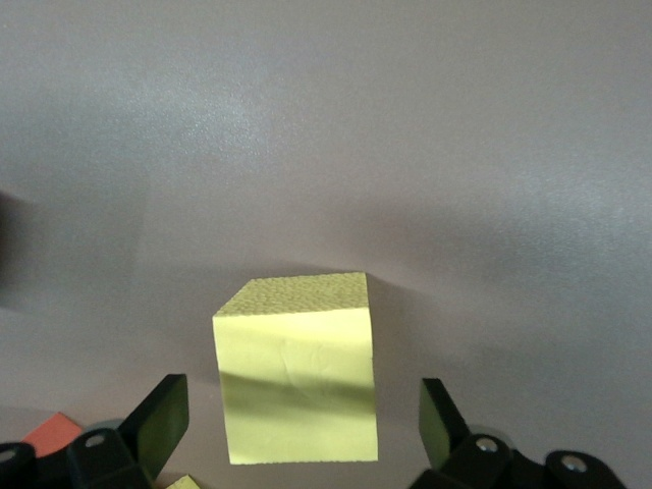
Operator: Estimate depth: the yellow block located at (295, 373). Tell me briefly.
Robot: The distance between the lens and the yellow block located at (295, 373) is 0.152 metres.
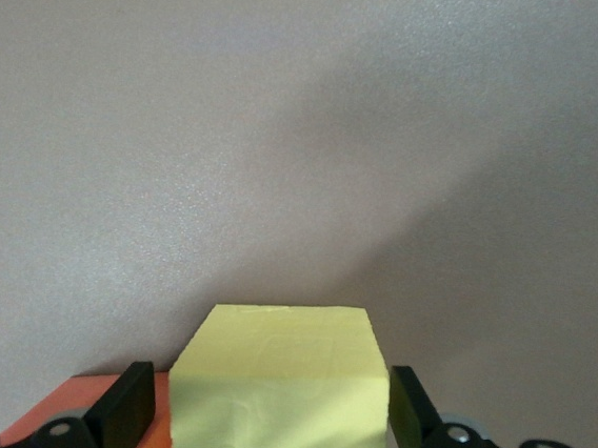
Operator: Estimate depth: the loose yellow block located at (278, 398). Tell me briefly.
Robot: The distance between the lens and the loose yellow block located at (278, 398) is 0.115 metres.
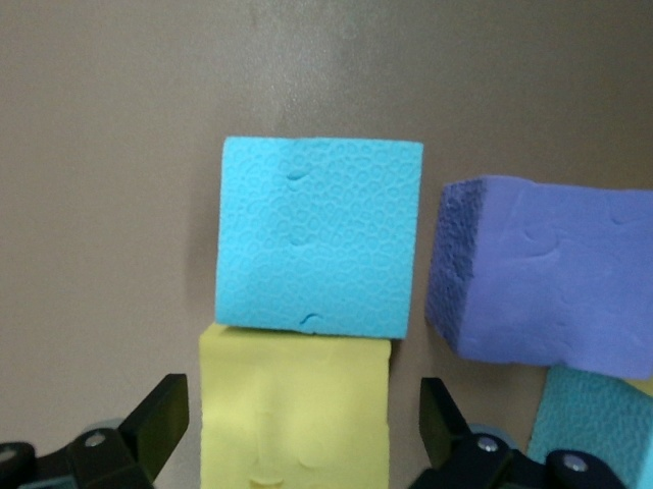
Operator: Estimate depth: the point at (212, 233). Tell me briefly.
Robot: The distance between the lens and the point at (212, 233) is 0.179 metres.
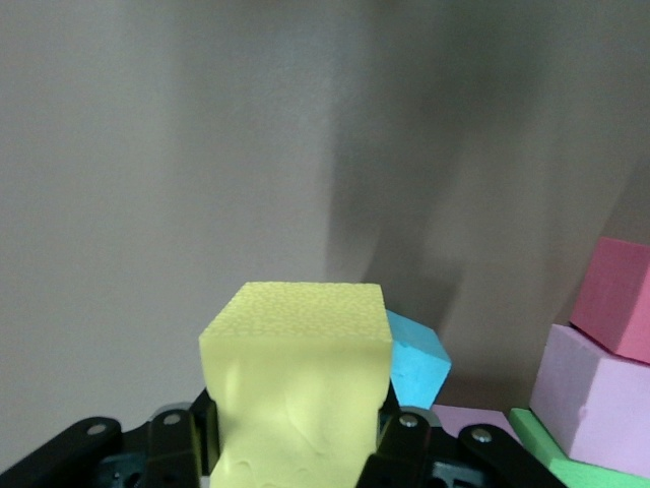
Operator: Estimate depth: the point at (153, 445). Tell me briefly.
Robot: The distance between the lens and the point at (153, 445) is 0.103 metres.
